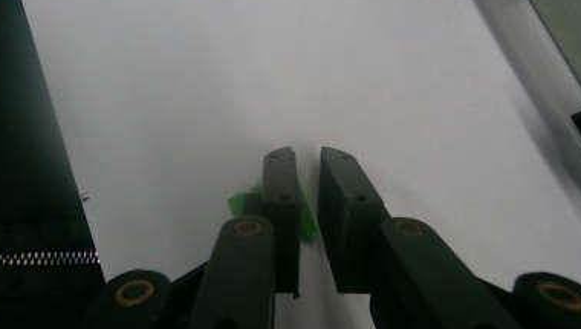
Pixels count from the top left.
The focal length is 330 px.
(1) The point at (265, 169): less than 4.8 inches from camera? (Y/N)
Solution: Y
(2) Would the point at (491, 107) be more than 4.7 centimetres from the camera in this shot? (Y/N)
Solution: Y
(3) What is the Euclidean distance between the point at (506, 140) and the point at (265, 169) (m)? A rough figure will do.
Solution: Approx. 0.08 metres
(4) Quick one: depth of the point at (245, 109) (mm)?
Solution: Approx. 122 millimetres
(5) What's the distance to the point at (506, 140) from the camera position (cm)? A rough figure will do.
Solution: Approx. 11 centimetres
